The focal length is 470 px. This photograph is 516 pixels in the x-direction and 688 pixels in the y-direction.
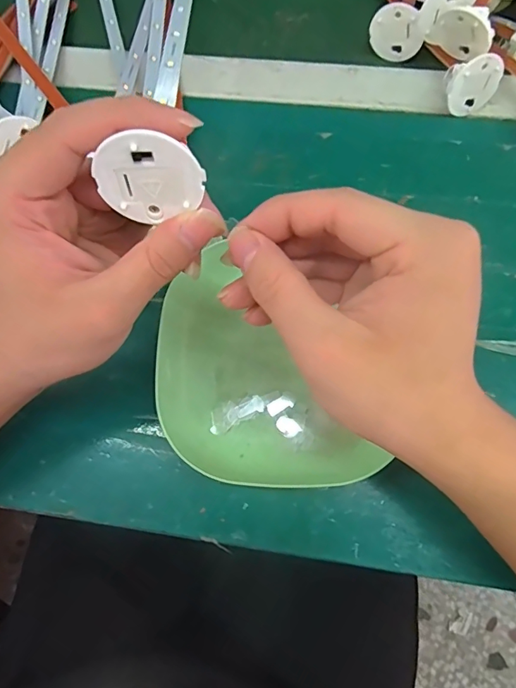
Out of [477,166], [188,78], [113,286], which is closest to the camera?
[113,286]

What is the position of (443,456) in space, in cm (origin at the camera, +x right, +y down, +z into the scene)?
(6.9, 4.2, 17.2)

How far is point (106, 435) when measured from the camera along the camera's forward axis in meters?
0.285

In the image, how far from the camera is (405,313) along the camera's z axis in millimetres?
153

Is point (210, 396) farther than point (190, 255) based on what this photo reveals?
Yes

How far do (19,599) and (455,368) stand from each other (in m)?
0.488

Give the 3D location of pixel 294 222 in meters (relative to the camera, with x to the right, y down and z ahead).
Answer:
(0.014, -0.044, 0.172)

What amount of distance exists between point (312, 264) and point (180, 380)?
0.366 feet

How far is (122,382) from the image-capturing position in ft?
0.947

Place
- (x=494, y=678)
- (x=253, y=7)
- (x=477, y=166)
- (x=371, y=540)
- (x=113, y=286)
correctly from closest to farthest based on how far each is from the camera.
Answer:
1. (x=113, y=286)
2. (x=371, y=540)
3. (x=477, y=166)
4. (x=253, y=7)
5. (x=494, y=678)

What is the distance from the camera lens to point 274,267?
0.546ft

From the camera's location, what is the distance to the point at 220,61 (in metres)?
0.358

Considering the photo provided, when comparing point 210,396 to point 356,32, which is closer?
point 210,396

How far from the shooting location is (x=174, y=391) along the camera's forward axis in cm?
26.4

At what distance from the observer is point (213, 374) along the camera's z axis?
10.98 inches

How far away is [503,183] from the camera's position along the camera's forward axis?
0.311 m

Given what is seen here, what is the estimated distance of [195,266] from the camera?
0.652 feet

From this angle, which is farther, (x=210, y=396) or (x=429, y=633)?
(x=429, y=633)

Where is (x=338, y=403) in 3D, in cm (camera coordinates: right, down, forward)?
(2.9, 2.1, 16.5)

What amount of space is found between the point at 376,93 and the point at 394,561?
0.313 m

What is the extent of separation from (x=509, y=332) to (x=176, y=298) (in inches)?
7.88

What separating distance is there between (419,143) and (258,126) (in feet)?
0.371

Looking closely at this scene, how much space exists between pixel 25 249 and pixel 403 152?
0.256 meters
